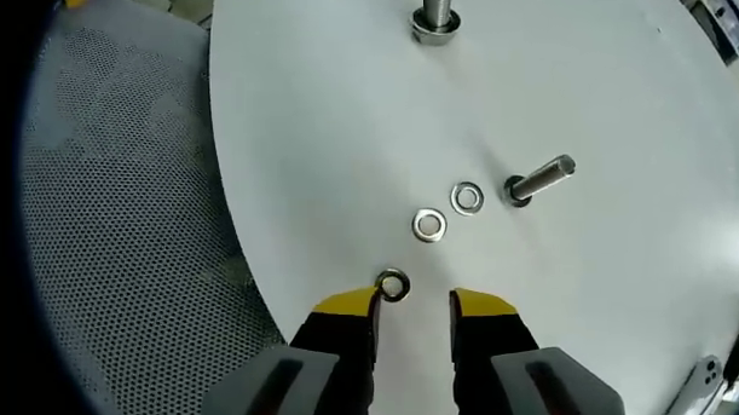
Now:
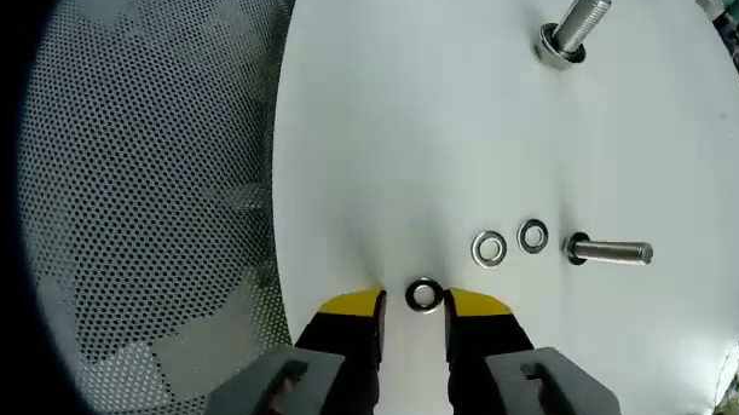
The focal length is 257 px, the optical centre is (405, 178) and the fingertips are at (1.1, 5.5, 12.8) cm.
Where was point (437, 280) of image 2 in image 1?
[396, 268]
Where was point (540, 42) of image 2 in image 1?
[414, 29]
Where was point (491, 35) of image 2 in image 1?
[371, 42]
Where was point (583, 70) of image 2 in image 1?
[464, 35]
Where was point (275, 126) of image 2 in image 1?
[223, 186]
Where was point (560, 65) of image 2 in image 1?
[441, 41]
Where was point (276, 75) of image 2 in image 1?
[214, 145]
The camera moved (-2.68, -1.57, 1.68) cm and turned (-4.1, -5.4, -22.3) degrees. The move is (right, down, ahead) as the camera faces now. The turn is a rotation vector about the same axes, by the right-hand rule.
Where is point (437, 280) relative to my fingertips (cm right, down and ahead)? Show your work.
In image 1: (396, 268)
Lens distortion: too large to triangulate
Estimated depth ≈ 12.6 cm
Right of the camera ≈ 1.7 cm
Down from the camera ≈ 5.3 cm
Offset = (right, down, depth) - fingertips = (1.7, 5.3, 12.6) - (1.1, 5.5, 12.8) = (0.6, -0.2, -0.2) cm
Between the fingers? yes
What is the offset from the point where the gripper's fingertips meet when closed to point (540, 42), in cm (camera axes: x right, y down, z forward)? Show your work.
In image 1: (414, 29)
Lens distortion: too large to triangulate
Estimated depth ≈ 14.3 cm
Right of the camera ≈ 9.4 cm
Down from the camera ≈ -9.5 cm
Offset = (right, down, depth) - fingertips = (9.4, -9.5, 14.3) - (1.1, 5.5, 12.8) = (8.3, -15.0, 1.5) cm
Between the fingers? no
